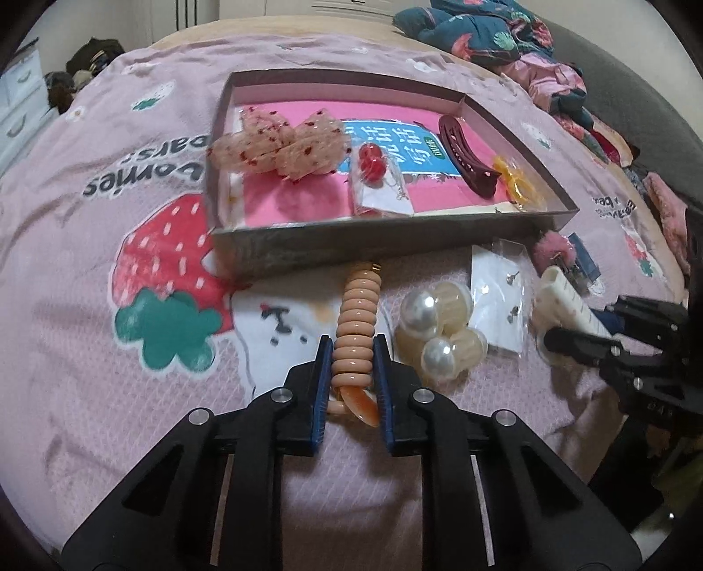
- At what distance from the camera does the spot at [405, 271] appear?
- around 15.0 cm
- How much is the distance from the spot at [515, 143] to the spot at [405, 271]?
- around 24.4 cm
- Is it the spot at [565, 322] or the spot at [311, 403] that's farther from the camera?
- the spot at [565, 322]
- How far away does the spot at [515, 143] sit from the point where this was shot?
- around 24.6 cm
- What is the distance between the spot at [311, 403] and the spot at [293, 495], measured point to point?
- around 4.9 cm
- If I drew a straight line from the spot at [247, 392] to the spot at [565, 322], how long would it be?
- around 17.5 cm
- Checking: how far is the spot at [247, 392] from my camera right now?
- around 10.2 cm
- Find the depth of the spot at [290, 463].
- around 8.9 cm
